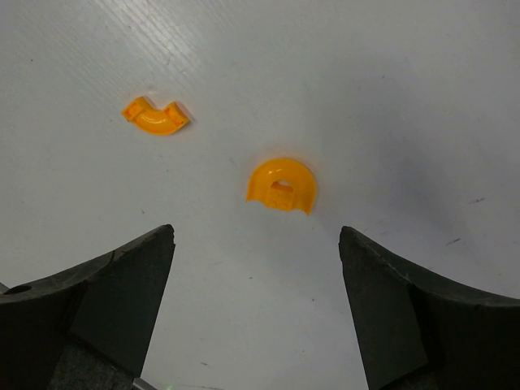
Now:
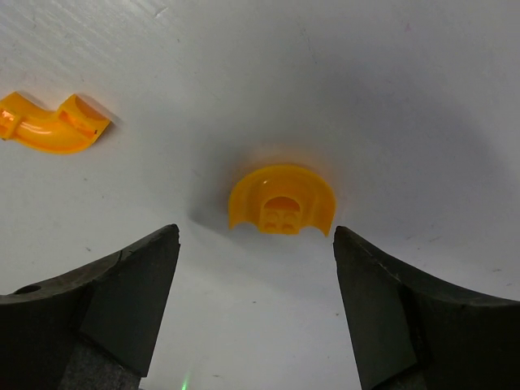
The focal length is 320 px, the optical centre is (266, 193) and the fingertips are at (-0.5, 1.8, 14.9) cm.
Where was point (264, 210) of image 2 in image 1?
[270, 189]
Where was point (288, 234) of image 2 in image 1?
[283, 210]
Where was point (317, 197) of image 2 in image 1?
[304, 184]
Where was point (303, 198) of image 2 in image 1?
[296, 183]
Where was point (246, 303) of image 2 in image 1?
[245, 277]
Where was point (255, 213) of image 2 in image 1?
[263, 192]
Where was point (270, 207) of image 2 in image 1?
[273, 188]
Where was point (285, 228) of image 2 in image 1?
[282, 205]
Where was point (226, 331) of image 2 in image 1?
[224, 307]
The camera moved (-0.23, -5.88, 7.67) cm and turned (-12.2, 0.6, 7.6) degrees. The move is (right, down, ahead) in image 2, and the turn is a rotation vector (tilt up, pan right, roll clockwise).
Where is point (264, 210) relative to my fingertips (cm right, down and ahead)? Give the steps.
In image 1: (270, 189)
Lens distortion: small
Corrected for the turn = (270, 189) rotated by (12.2, -0.6, -7.6) degrees = (262, 120)
Parallax in y = 120 - 210 = -90 px
Pixels from centre = 120 - 193 = -73 px
Depth = (focal length × move down - pixels from centre × move ahead) / parallax = (320 × (-5.88) - (-73) × 7.67) / (-90) = (-1881.6 - (-559.91)) / (-90) = -1321.69 / (-90) = 14.7 cm
Right of the camera = (x - centre x) × depth / focal length = (264 - 266) × 14.7 / 320 = -0.1 cm
Down from the camera = (y - centre y) × depth / focal length = (210 - 193) × 14.7 / 320 = 0.8 cm
Offset = (right, down, depth) - fingertips = (-0.1, 0.8, 14.7) - (-0.5, 1.8, 14.9) = (0.4, -1.0, -0.2) cm
Between the fingers? maybe
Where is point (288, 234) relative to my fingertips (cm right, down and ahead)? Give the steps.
In image 1: (283, 210)
Lens distortion: small
Corrected for the turn = (283, 210) rotated by (12.2, -0.6, -7.6) degrees = (277, 139)
Parallax in y = 139 - 234 = -95 px
Pixels from centre = 139 - 193 = -54 px
Depth = (focal length × move down - pixels from centre × move ahead) / parallax = (320 × (-5.88) - (-54) × 7.67) / (-95) = (-1881.6 - (-414.18)) / (-95) = -1467.42 / (-95) = 15.4 cm
Right of the camera = (x - centre x) × depth / focal length = (288 - 266) × 15.4 / 320 = 1.1 cm
Down from the camera = (y - centre y) × depth / focal length = (234 - 193) × 15.4 / 320 = 2.0 cm
Offset = (right, down, depth) - fingertips = (1.1, 2.0, 15.4) - (-0.5, 1.8, 14.9) = (1.6, 0.2, 0.5) cm
Between the fingers? yes
